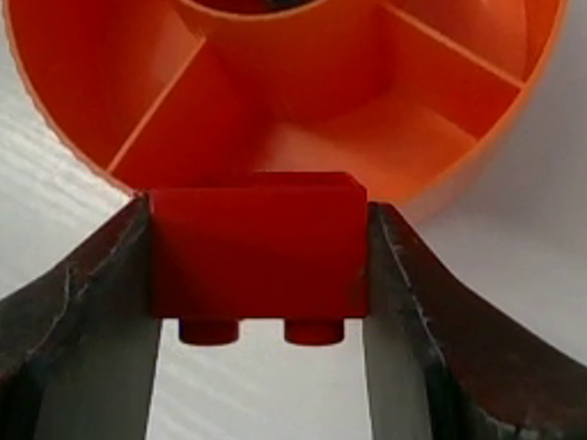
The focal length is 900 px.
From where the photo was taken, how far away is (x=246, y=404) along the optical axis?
0.994 ft

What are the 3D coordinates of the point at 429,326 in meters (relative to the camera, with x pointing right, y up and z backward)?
(0.014, -0.011, -0.094)

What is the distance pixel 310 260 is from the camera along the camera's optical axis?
5.17 inches

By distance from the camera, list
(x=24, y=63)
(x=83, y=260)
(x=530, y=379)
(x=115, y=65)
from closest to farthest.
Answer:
(x=530, y=379) < (x=83, y=260) < (x=24, y=63) < (x=115, y=65)

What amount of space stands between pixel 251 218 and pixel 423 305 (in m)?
0.04

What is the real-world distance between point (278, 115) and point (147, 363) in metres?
0.16

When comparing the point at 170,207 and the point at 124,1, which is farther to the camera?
the point at 124,1

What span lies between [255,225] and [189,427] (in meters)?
0.19

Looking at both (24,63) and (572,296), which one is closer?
(24,63)

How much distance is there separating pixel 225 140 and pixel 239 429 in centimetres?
9.7

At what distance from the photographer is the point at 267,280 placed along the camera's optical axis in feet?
0.43

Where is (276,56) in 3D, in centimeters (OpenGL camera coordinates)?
(-0.4, 4.0, -21.9)

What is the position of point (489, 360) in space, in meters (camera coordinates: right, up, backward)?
(0.018, -0.013, -0.085)

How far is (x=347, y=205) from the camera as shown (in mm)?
130

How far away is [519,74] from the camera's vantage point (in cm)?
29.3

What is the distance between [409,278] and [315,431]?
0.20m

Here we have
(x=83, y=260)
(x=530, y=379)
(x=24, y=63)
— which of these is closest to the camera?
(x=530, y=379)

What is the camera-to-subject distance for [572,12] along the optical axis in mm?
306

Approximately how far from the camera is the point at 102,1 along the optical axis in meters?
0.27

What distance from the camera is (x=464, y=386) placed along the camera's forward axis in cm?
7.7

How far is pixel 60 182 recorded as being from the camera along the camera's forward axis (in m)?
0.32

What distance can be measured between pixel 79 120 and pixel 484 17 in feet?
0.46

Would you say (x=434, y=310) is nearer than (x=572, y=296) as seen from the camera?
Yes
